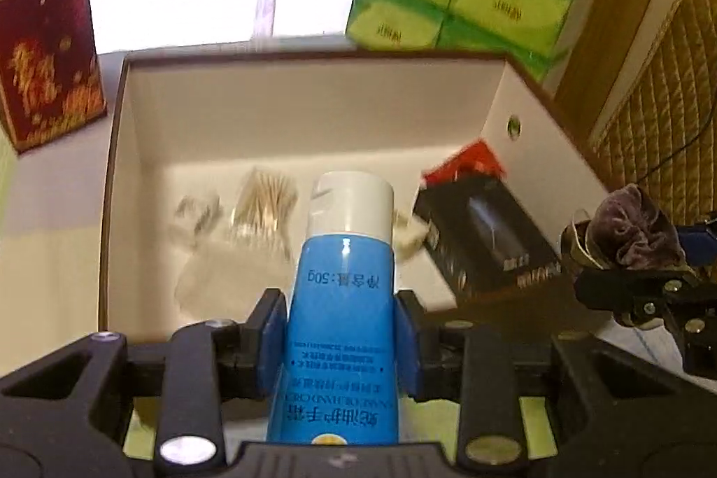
Where the small bottle at <336, 392> currently is, that's where the white cap at <347, 202> should go; what's the move in the camera's left/right, up/down and forward/back directions? Use cm.
=> left by 0.3, down by 4.7, back by 3.2
Does the white cap at <347, 202> measure more than 1 centimeter in width? (yes/no)
=> Yes.
